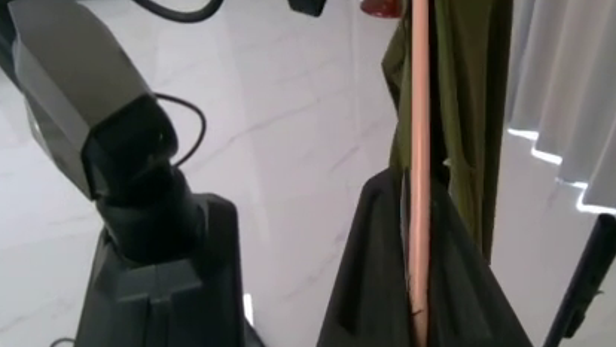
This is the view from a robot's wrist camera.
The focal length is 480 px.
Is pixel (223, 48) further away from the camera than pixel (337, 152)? yes
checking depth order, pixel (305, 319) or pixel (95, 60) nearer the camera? pixel (95, 60)
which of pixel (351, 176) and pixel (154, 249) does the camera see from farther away pixel (351, 176)
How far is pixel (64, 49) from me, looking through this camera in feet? 1.3 ft
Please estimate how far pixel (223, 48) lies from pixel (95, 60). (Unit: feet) 7.7 ft
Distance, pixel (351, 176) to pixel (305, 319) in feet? 2.0 ft
